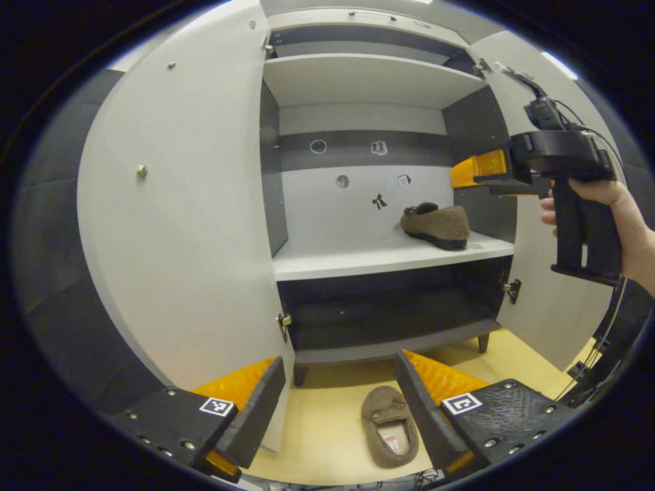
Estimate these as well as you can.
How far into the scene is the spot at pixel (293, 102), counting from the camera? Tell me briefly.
Approximately 44.8 centimetres.
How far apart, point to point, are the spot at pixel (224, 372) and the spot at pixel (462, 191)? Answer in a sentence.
I'd say 63.3 centimetres.
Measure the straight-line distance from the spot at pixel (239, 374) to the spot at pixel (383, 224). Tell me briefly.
50.5 centimetres
